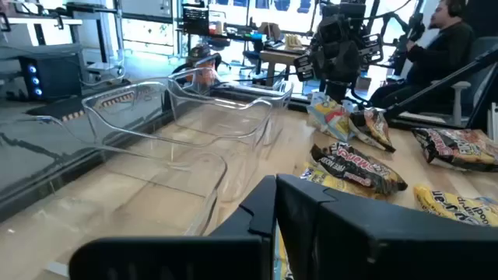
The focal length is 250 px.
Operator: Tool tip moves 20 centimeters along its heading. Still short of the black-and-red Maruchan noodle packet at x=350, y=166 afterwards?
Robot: Yes
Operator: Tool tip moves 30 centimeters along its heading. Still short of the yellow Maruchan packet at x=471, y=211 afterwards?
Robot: No
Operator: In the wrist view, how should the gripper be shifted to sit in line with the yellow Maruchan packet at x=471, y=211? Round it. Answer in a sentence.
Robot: Shift it 26 centimeters to the right and 13 centimeters down.
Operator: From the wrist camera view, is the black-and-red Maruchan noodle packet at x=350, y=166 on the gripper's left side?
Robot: No
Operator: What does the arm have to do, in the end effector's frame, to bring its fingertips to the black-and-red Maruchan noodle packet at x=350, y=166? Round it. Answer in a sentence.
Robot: Using the gripper's own axes, the move from the fingertips to the black-and-red Maruchan noodle packet at x=350, y=166 is 15 centimeters to the right, 11 centimeters down and 26 centimeters forward.
